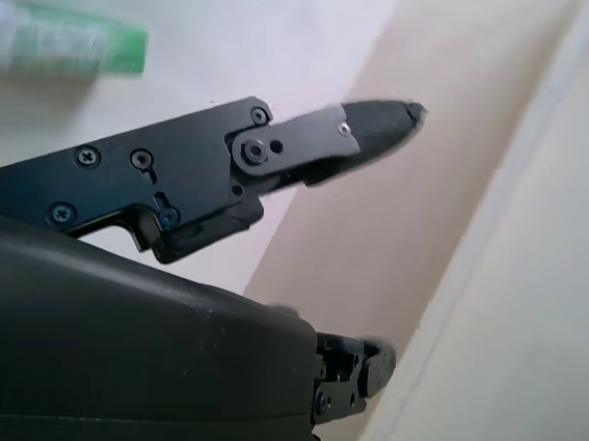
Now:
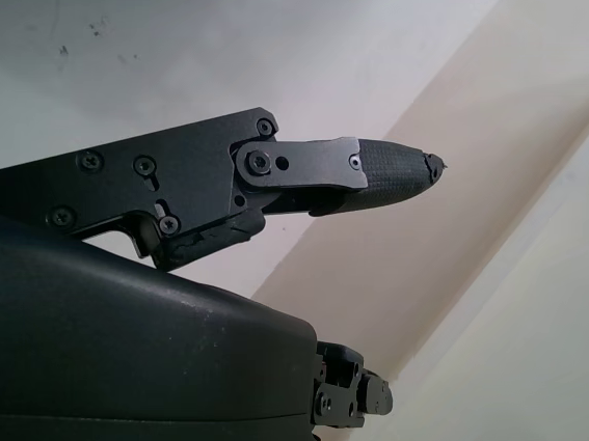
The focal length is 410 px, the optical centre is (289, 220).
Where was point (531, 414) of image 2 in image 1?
[558, 343]
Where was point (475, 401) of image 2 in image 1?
[498, 339]
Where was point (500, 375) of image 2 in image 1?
[519, 308]
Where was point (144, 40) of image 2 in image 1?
out of view
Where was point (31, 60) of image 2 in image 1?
out of view
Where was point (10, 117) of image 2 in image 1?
out of view
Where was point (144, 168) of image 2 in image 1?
on the gripper
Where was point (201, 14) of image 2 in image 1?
out of view
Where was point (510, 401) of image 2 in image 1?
[534, 333]
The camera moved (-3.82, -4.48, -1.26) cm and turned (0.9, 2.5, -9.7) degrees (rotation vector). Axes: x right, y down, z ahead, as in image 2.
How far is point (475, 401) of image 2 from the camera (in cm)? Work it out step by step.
Same point in image 1: (498, 339)
Lens distortion: small
With the camera's turn undone = (498, 339) rotated by (-0.9, -2.5, 9.7) degrees = (454, 375)
Shift in y = 375 − 401 = -26 px
Pixels from centre = 375 − 220 = 155 px
Depth = (focal length × move down − pixels from centre × move ahead) ÷ shift = (410 × (-4.48) − 155 × (-1.26)) ÷ (-26) = (-1836.8 − (-195.3)) ÷ (-26) = -1641.5 ÷ (-26) = 63.1 cm
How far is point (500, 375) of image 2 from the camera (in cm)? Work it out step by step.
Same point in image 1: (519, 308)
Lens distortion: small
With the camera's turn undone = (519, 308) rotated by (-0.9, -2.5, 9.7) degrees = (479, 348)
Shift in y = 348 − 375 = -27 px
Pixels from centre = 348 − 220 = 128 px
Depth = (focal length × move down − pixels from centre × move ahead) ÷ shift = (410 × (-4.48) − 128 × (-1.26)) ÷ (-27) = (-1836.8 − (-161.28)) ÷ (-27) = -1675.52 ÷ (-27) = 62.1 cm
